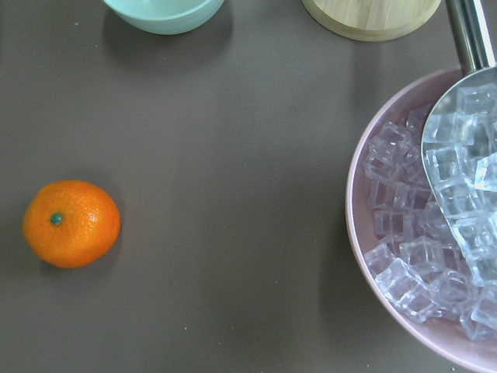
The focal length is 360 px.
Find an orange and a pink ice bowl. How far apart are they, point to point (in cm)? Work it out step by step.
Orange: pixel (72, 224), depth ≈ 28.1 cm
Pink ice bowl: pixel (404, 232), depth ≈ 28.3 cm
Difference across the image ≈ 26.1 cm
Depth difference = 28.3 − 28.1 = 0.2 cm
Straight-line distance = √(difference across the image² + depth difference²) = √(26.1² + 0.2²) = 26.1 cm
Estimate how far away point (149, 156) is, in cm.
34.7
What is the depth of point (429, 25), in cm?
36.2
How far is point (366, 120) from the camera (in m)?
0.344
